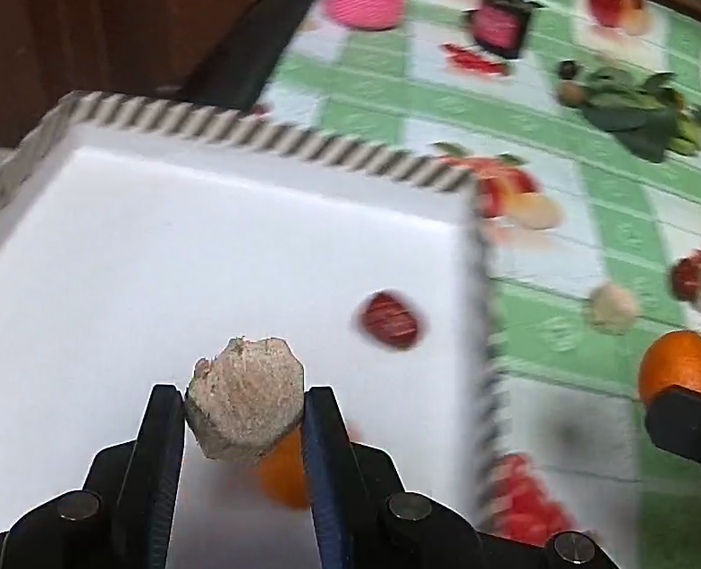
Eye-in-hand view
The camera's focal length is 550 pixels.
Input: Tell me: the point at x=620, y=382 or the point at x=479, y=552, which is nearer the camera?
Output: The point at x=479, y=552.
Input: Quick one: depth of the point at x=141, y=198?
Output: 264 mm.
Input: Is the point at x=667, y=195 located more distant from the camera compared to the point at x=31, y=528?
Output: Yep.
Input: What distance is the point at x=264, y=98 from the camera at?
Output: 366 mm.
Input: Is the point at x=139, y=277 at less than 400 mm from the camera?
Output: Yep.
